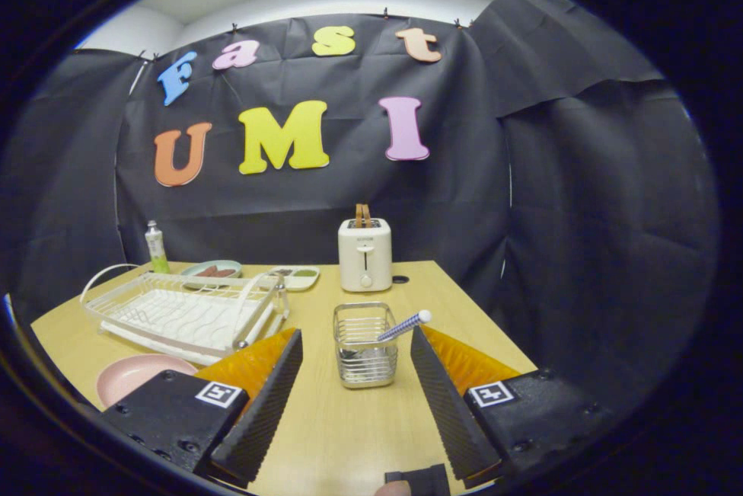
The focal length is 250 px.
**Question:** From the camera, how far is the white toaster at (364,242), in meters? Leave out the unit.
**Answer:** 0.533

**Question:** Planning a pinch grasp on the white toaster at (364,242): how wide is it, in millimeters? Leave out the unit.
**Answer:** 117

